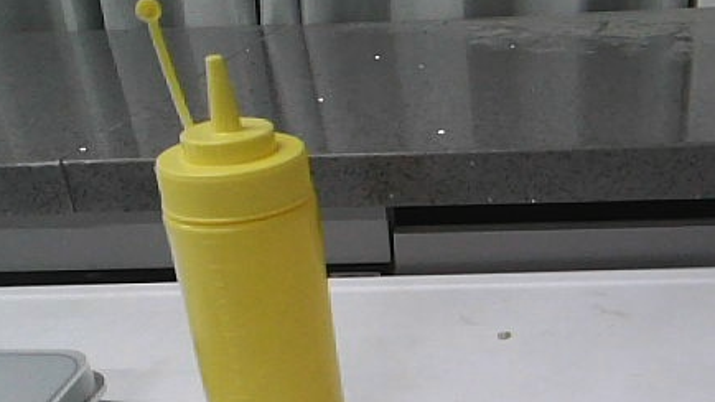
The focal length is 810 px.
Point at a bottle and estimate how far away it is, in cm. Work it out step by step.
Position in the image: (241, 218)
Opposite edges: (174, 257), (320, 233)
Size in pixels = √((320 − 174)² + (257 − 233)²) = 148 px
Physical size ≈ 6.0 cm
Depth = focal length × physical size ÷ size in pixels = 810 × 6.0 ÷ 148 = 32.8 cm
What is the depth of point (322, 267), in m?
0.359
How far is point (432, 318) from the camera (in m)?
0.542
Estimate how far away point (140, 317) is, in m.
0.563
